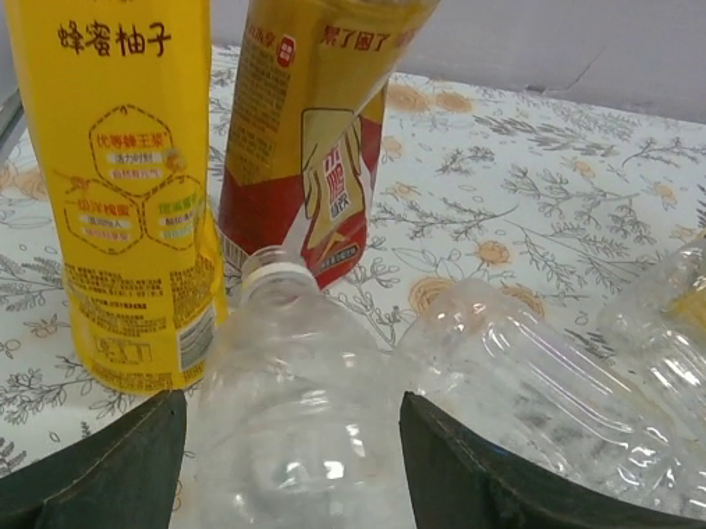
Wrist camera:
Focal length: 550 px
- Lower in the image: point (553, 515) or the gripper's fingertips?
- point (553, 515)
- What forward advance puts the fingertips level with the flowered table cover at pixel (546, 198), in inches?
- 8.4 inches
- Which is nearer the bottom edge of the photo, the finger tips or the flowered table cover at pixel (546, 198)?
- the finger tips
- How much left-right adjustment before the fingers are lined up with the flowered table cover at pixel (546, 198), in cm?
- 16.0 centimeters to the right
